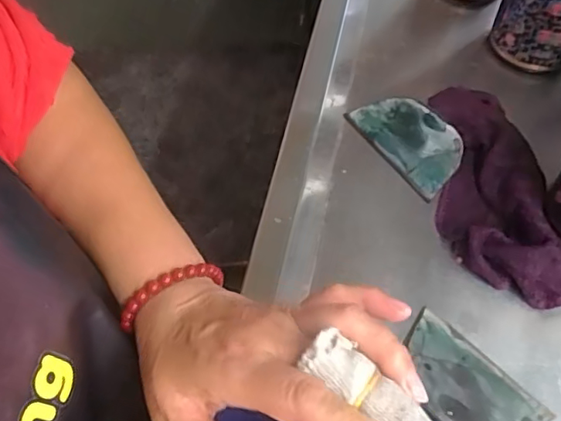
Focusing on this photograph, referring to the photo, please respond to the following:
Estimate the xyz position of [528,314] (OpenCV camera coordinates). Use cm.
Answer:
(16.3, 6.9, 37.8)

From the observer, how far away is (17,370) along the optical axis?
21.6 cm

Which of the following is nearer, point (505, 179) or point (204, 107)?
point (505, 179)

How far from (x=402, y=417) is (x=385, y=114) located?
28.3cm

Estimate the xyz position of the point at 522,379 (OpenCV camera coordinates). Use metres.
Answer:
(0.148, 0.104, 0.351)

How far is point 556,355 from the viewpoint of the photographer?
0.36 metres

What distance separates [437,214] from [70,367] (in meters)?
0.28

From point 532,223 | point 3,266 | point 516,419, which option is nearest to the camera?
point 3,266

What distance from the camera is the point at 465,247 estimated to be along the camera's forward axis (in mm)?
389

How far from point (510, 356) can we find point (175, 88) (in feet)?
3.48

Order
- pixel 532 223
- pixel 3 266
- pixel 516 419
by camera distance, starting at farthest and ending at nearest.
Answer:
1. pixel 532 223
2. pixel 516 419
3. pixel 3 266

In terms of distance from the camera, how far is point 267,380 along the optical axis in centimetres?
22.9

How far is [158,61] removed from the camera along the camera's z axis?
1.33m

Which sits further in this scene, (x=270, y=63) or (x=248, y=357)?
(x=270, y=63)

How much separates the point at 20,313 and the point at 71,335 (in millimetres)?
30

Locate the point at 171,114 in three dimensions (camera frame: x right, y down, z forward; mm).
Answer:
(-250, -221, 1239)

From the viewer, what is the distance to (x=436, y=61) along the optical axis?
0.52 metres

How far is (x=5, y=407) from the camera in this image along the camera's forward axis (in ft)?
0.69

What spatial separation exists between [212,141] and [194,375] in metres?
0.98

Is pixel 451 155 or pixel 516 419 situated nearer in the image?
pixel 516 419

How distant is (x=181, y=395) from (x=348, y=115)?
0.919 feet

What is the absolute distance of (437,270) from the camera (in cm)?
38.9

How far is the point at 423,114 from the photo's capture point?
1.471 feet
